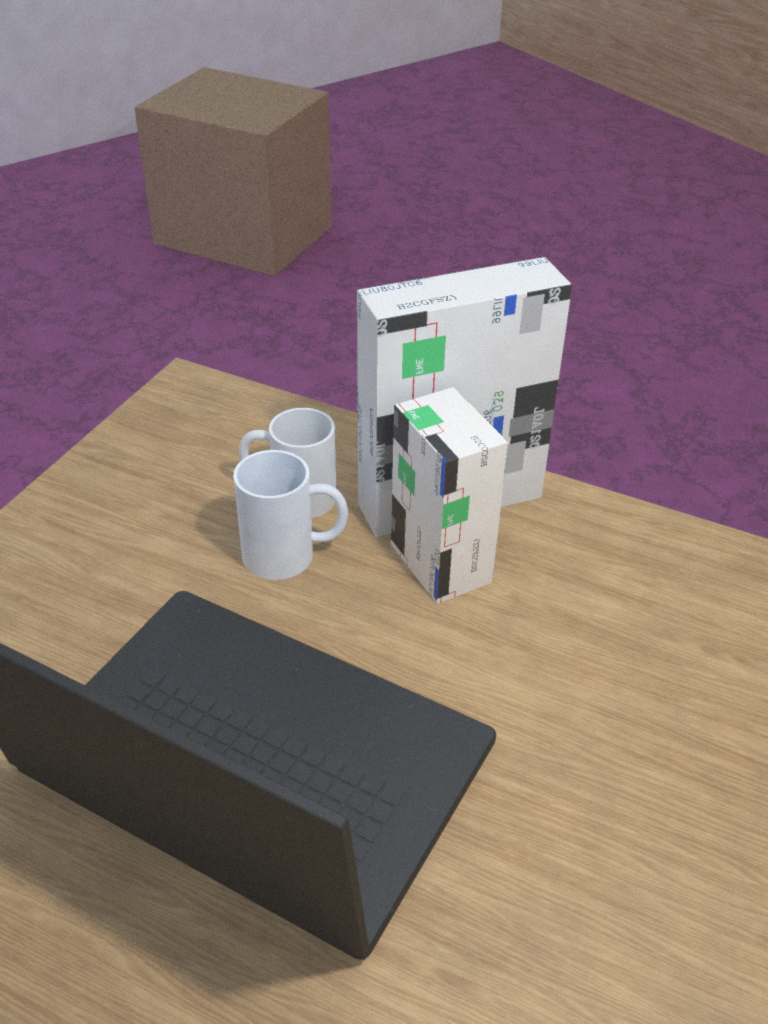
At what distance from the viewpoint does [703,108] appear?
164.16 inches

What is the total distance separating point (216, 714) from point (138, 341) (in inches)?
88.64

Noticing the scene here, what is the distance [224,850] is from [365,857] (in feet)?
0.413

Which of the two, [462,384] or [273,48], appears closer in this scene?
[462,384]

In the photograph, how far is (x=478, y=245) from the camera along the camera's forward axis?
3473 millimetres

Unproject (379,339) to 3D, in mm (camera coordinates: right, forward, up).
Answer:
(-4, 973, 155)

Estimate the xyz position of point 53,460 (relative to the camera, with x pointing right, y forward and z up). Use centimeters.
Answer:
(-80.5, 263.1, 12.5)

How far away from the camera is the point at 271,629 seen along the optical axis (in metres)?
1.021

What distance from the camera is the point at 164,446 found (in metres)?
1.246

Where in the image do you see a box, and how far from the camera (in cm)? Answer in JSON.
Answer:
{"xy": [468, 352], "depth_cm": 101.9}

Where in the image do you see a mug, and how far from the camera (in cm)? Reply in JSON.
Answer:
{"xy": [280, 517], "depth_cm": 103.3}

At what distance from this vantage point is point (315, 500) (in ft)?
3.749

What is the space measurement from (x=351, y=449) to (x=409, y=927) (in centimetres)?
58.1

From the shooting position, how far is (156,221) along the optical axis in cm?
338.5

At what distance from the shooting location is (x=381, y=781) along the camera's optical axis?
2.936 feet

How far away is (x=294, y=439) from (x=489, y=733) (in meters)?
0.401

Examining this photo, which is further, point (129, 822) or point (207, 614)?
point (207, 614)

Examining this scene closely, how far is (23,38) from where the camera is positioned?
144.82 inches

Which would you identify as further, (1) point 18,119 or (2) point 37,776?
(1) point 18,119
